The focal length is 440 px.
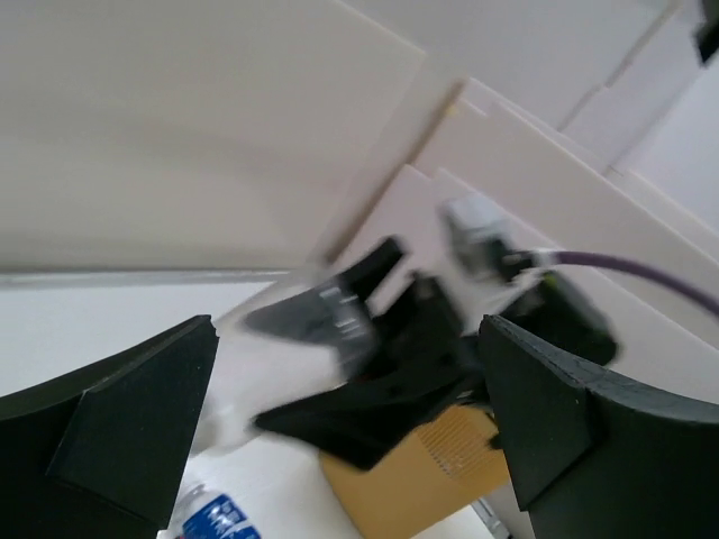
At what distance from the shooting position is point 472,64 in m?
0.921

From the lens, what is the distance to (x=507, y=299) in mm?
257

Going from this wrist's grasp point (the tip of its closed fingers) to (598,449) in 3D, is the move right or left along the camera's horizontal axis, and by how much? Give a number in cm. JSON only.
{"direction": "right", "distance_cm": 4.6}

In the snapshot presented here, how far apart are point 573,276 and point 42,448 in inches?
34.17

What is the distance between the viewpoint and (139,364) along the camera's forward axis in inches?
4.00

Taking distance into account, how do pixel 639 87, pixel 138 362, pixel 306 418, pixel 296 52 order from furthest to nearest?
pixel 639 87
pixel 296 52
pixel 306 418
pixel 138 362

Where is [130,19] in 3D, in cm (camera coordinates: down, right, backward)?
(-30.6, -27.7, -51.9)

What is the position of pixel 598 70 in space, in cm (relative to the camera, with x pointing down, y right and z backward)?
(-58.6, 67.0, -123.9)

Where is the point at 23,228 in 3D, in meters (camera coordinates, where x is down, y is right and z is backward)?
(-0.067, -0.484, -0.619)

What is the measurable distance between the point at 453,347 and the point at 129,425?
170mm

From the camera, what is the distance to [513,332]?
12.1cm

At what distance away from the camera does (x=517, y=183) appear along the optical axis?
2.878 ft

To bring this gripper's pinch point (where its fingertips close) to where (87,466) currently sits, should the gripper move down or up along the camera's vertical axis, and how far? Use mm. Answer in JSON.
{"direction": "down", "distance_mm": 20}

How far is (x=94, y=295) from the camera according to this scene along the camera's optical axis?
2.236 ft

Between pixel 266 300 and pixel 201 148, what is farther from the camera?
pixel 201 148

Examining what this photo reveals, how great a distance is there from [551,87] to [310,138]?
0.734 meters

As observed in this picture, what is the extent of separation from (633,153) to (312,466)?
71.23 inches

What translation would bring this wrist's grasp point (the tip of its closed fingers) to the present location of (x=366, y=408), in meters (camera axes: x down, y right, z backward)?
(0.056, 0.008, -0.090)

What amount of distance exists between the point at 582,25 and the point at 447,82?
16.69 inches

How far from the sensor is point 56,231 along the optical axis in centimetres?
65.2

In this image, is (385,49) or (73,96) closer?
(73,96)

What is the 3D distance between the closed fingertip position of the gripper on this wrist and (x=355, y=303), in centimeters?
14.7

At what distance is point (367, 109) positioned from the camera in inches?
33.05

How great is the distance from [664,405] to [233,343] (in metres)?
0.188

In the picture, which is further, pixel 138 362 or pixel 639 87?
pixel 639 87

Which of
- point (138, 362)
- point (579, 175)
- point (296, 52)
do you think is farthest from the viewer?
point (579, 175)

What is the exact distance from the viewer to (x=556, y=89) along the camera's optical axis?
1182 millimetres
